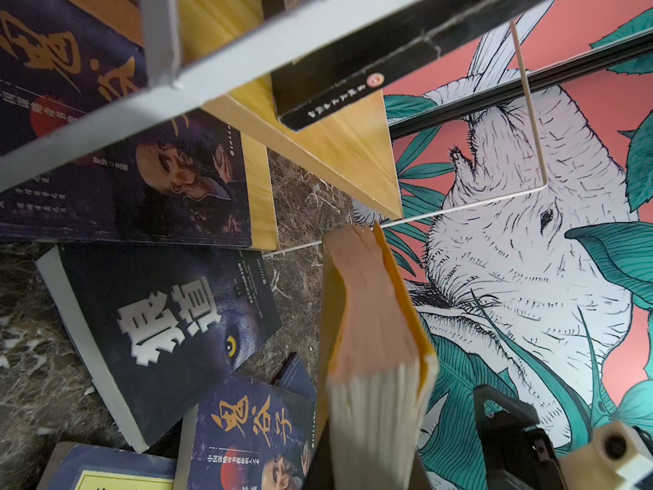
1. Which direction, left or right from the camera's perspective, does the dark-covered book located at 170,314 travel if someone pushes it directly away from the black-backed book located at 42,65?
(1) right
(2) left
(1) right
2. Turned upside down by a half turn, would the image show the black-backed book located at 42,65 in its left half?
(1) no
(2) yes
(1) no
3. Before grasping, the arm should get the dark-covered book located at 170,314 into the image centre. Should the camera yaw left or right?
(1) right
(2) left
(2) left
